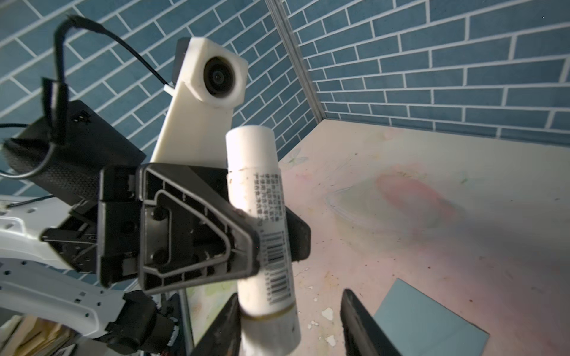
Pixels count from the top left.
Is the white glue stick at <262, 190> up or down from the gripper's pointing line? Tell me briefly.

Go up.

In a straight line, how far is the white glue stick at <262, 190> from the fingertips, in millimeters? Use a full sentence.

The white glue stick at <262, 190> is located 50 millimeters from the end effector's fingertips.

